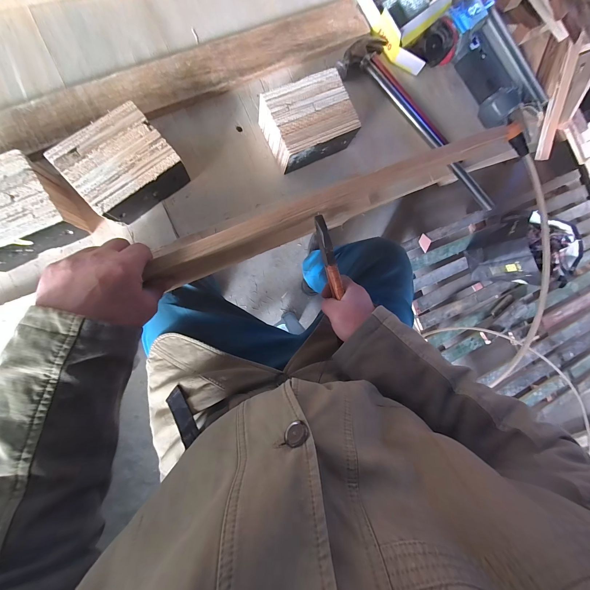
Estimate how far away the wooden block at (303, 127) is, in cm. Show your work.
Edges: (264, 137), (351, 100)
True size ≈ 14.3 cm
Size in pixels = √((351 − 264)² + (137 − 100)²) = 95 px
Focal length ≈ 250 px
Depth = focal length × true size ÷ size in pixels = 250 × 14.3 ÷ 95 = 37.6 cm
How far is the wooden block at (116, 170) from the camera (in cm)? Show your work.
Edges: (76, 192), (160, 133)
True size ≈ 13.7 cm
Size in pixels = √((160 − 76)² + (192 − 133)²) = 103 px
Depth = focal length × true size ÷ size in pixels = 250 × 13.7 ÷ 103 = 33.3 cm
